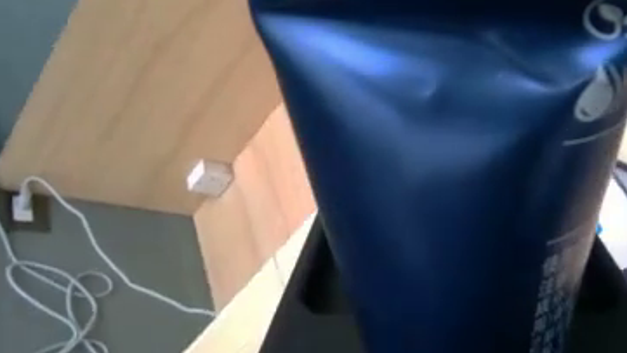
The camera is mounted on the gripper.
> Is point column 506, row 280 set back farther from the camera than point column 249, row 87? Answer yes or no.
no
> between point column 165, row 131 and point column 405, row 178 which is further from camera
point column 165, row 131
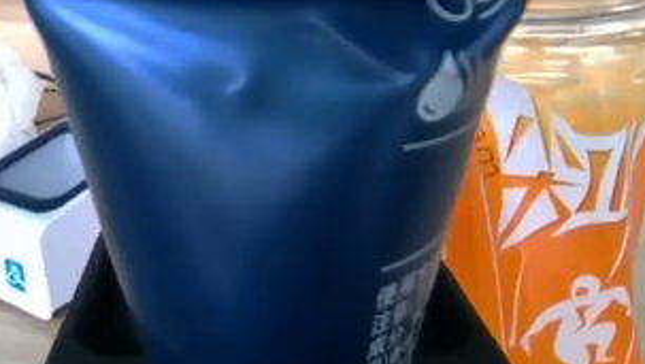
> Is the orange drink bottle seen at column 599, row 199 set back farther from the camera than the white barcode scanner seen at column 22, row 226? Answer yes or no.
no
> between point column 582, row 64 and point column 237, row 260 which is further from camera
point column 582, row 64
